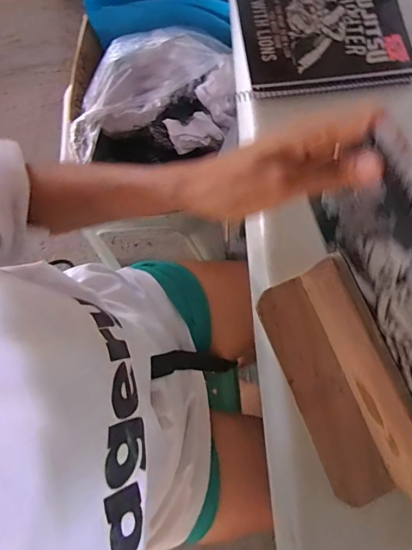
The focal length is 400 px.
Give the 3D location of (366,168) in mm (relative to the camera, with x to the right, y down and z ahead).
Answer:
(91, -62, 219)

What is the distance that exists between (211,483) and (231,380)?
14.2 cm

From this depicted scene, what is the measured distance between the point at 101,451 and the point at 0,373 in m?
0.10

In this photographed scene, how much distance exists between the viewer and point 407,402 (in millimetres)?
299

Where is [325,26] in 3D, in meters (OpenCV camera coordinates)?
(0.141, -0.294, 0.423)

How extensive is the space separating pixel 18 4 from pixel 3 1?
0.06 m

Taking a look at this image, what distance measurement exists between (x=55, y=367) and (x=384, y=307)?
0.706 ft

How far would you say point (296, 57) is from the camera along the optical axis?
423 mm

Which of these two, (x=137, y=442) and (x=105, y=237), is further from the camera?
(x=105, y=237)

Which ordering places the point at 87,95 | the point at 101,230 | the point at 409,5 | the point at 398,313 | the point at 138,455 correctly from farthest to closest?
1. the point at 101,230
2. the point at 87,95
3. the point at 409,5
4. the point at 138,455
5. the point at 398,313

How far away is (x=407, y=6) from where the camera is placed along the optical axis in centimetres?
42.8

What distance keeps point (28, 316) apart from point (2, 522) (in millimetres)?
100

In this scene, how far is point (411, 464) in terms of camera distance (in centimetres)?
32.6

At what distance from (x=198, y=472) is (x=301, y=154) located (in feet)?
1.48

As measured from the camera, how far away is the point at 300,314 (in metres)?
0.40

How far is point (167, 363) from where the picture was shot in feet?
1.56

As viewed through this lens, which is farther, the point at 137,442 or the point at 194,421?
the point at 194,421

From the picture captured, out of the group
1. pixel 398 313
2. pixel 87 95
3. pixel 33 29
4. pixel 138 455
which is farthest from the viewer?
pixel 33 29

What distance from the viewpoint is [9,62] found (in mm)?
1260

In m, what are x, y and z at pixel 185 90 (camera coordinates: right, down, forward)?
(-0.030, -0.280, 0.563)

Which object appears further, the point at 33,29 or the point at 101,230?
the point at 33,29

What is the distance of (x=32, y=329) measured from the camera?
256 mm

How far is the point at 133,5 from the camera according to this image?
512mm
